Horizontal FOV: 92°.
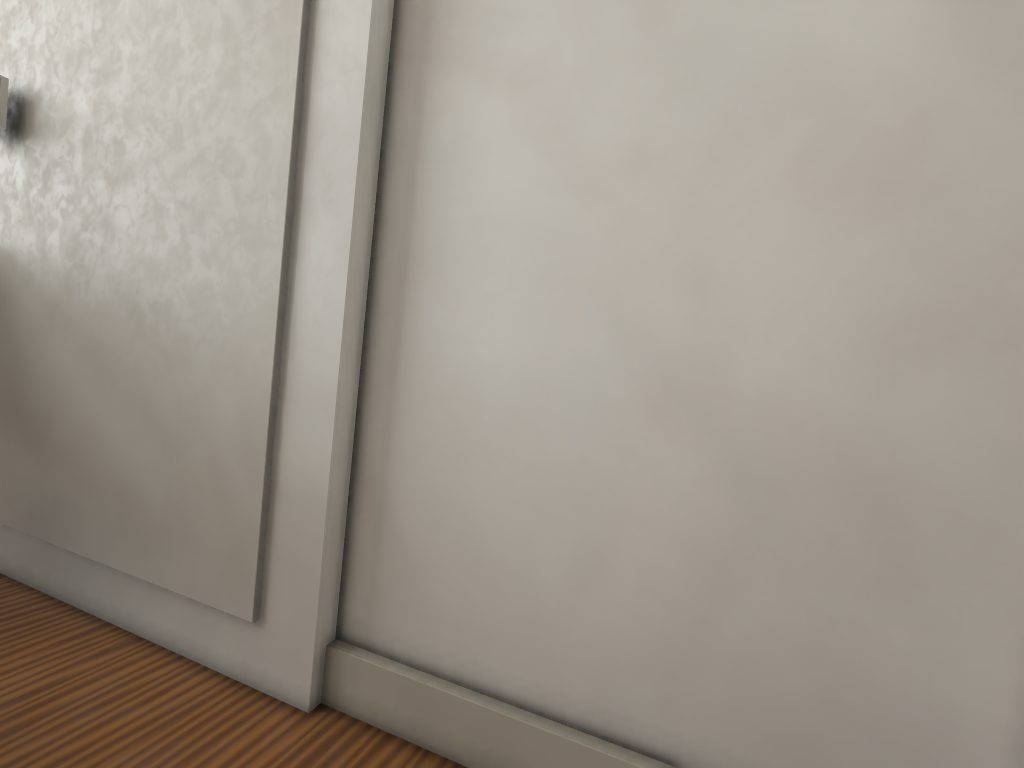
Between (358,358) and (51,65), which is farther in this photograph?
(51,65)

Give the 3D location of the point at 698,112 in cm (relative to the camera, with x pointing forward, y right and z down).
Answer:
(62.2, 23.6, -34.3)

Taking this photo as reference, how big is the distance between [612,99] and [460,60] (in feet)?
0.82

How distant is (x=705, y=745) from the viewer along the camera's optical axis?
628 mm

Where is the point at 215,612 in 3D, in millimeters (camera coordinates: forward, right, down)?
(859, -517, 399)

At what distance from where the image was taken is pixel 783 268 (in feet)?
1.94

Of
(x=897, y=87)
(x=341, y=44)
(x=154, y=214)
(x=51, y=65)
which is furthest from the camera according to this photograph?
(x=51, y=65)

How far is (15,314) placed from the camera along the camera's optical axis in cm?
104.1

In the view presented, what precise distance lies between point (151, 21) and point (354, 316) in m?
0.68

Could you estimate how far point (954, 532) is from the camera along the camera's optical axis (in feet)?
1.75

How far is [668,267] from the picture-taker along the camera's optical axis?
2.090 feet

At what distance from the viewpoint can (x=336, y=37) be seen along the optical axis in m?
0.75

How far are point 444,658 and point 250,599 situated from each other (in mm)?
338

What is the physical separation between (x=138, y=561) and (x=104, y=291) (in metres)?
0.51

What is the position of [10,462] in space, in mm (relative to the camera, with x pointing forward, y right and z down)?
(1054, -1074, 168)

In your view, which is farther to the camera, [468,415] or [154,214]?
[154,214]

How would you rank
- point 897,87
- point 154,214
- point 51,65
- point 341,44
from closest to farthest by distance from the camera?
point 897,87
point 341,44
point 154,214
point 51,65

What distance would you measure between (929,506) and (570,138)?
623 mm

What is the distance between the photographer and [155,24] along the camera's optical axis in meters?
0.88

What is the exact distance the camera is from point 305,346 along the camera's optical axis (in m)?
0.78

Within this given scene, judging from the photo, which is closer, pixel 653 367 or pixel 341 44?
pixel 653 367

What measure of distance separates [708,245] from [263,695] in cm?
97.6

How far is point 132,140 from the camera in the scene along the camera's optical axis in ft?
2.96
